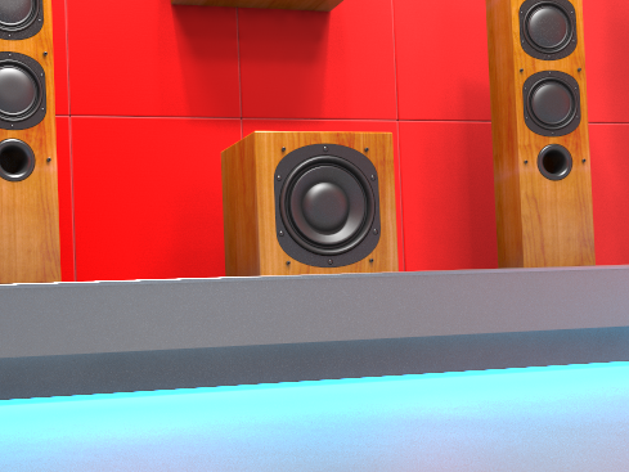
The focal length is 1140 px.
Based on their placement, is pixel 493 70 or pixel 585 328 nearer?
pixel 585 328

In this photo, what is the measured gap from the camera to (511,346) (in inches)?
116

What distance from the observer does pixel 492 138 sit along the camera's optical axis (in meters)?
3.33

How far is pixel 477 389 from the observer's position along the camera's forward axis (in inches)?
89.5

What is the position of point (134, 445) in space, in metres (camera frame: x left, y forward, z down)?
(0.24, 1.51, 0.28)

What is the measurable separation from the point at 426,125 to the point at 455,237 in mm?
362

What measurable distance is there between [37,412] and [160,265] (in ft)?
3.79

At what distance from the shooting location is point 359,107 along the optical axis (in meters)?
3.51

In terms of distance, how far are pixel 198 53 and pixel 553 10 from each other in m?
1.02

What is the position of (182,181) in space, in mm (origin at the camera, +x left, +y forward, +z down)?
(385, 3318, -156)

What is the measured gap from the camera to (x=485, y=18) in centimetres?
367

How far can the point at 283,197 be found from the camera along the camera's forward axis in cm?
276

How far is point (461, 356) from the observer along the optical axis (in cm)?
291

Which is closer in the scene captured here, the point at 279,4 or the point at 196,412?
the point at 196,412

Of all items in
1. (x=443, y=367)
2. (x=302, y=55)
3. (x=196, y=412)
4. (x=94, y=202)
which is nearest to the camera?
(x=196, y=412)

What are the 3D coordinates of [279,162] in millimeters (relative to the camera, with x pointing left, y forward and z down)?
(84, 2770, -177)

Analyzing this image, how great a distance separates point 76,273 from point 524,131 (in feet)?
4.26

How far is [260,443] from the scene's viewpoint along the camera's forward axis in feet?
4.85

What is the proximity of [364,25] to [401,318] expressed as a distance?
4.01 feet

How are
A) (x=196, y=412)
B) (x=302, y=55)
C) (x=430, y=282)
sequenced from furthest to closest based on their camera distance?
1. (x=302, y=55)
2. (x=430, y=282)
3. (x=196, y=412)

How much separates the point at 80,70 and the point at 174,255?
588 mm

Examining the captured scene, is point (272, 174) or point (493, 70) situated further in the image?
point (493, 70)

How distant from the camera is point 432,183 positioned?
3.57 m
